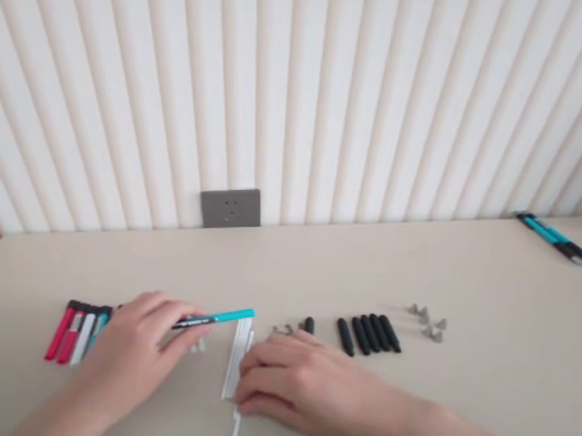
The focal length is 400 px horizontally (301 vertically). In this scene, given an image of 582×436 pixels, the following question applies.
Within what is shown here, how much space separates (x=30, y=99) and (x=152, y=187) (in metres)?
0.224

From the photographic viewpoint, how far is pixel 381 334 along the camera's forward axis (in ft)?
1.624

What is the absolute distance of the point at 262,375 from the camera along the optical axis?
386 mm

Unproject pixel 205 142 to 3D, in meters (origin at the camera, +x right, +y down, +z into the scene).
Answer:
(-0.113, -0.130, 0.519)

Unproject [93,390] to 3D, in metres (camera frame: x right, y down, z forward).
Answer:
(-0.156, 0.176, 0.347)

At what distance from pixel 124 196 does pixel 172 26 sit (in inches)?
12.80

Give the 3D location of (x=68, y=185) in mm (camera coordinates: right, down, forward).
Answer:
(-314, -54, 537)

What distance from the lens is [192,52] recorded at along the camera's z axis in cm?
40.9

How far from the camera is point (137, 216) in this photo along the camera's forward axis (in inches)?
24.07

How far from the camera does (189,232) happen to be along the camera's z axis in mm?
639

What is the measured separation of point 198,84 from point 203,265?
0.318 metres

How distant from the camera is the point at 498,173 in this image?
658mm

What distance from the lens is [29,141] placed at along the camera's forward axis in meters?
0.467

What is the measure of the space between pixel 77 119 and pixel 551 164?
0.685 meters

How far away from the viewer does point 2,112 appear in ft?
1.398

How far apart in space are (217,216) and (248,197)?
64 mm

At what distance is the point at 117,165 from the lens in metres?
0.523
